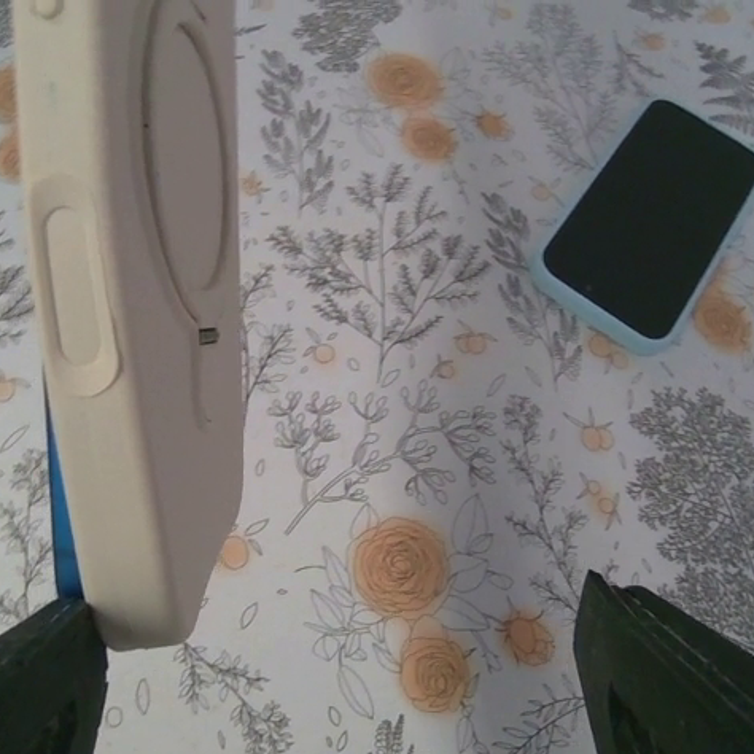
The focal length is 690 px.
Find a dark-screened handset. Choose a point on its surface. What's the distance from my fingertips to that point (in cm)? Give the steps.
Where the fingertips would meet: at (355, 631), depth ≈ 9.5 cm
Dark-screened handset: at (651, 220), depth ≈ 33.8 cm
Ahead = object depth − fingertip depth = 33.8 − 9.5 = 24.3 cm
Right of the fingertips ≈ 15.2 cm
Down from the fingertips ≈ -11.7 cm
Distance = √(ahead² + right² + down²) = √(24.3² + 15.2² + (-11.7)²) = 31.0 cm
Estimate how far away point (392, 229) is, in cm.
33.2
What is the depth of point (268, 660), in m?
0.250
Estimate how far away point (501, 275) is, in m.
0.329
